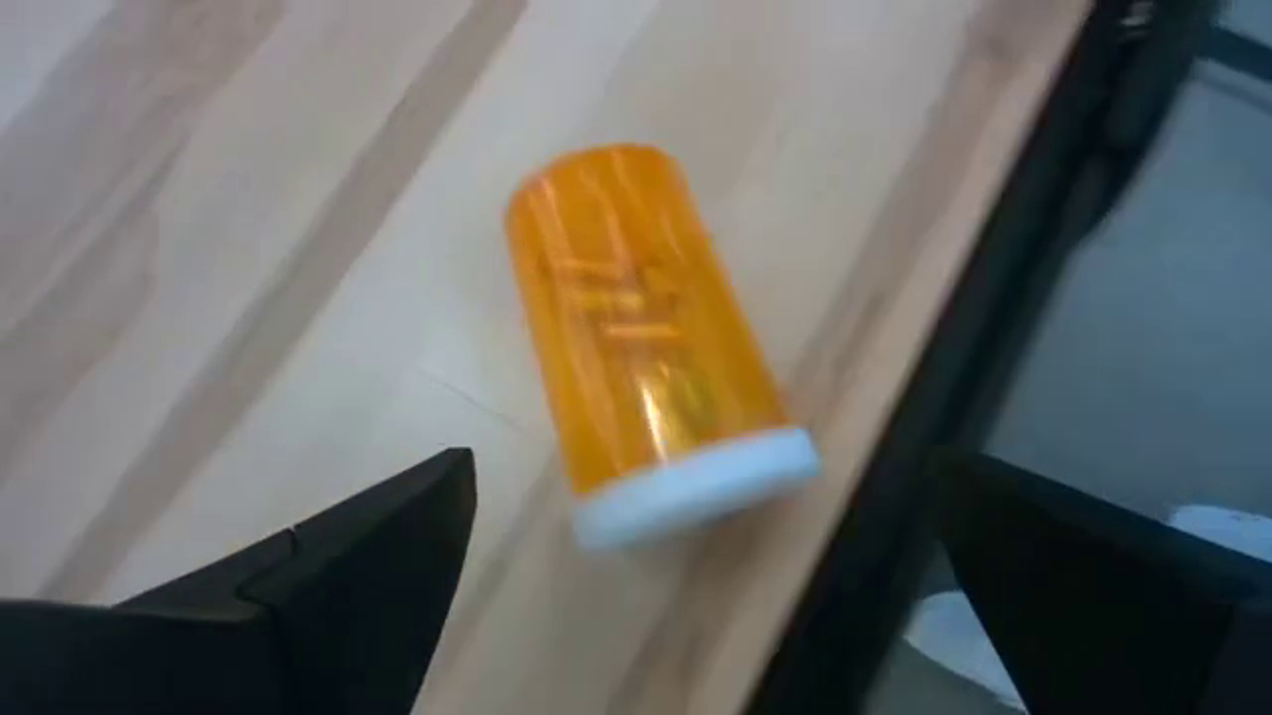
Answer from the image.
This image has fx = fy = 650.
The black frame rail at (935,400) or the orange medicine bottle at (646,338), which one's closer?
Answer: the orange medicine bottle
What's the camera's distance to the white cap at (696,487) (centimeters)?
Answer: 9.8 cm
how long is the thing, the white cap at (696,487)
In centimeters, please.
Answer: 4.1 cm
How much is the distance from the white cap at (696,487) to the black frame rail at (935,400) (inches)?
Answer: 3.0 in
